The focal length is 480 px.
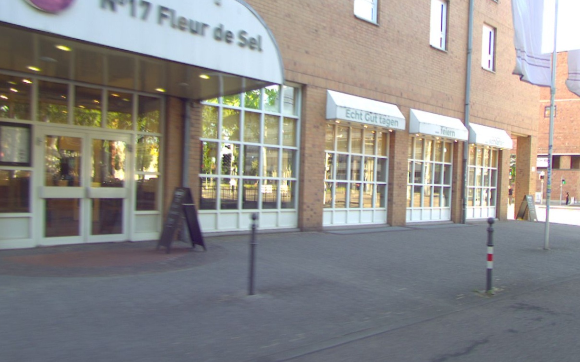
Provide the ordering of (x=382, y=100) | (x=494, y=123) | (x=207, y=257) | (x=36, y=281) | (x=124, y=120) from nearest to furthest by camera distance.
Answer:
1. (x=36, y=281)
2. (x=207, y=257)
3. (x=124, y=120)
4. (x=382, y=100)
5. (x=494, y=123)

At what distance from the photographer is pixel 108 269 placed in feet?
22.5

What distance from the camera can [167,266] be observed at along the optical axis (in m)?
7.14

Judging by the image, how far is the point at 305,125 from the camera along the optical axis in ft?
41.0

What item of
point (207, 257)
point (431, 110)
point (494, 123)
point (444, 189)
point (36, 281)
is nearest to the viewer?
point (36, 281)

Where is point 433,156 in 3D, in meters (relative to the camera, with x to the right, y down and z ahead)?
(5.10, -0.85, 16.87)

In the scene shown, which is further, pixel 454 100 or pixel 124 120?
pixel 454 100

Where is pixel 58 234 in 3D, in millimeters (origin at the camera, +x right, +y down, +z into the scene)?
(-4998, 1121, 10283)

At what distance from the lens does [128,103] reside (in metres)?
11.4

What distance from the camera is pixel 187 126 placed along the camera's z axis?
33.0 ft

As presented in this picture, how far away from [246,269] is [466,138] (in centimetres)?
1304

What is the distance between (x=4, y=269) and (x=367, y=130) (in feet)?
34.7

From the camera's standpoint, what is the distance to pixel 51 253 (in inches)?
317

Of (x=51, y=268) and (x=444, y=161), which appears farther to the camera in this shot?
(x=444, y=161)

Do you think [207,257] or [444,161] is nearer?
[207,257]

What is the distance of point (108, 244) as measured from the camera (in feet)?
30.1

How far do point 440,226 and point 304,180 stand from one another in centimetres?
514

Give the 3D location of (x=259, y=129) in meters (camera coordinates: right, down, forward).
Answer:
(-0.76, -1.23, 11.84)

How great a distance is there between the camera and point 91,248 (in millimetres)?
8599

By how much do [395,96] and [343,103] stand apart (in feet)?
9.30

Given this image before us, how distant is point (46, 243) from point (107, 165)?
3.08 metres

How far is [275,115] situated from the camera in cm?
1221

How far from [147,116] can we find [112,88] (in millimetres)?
2039
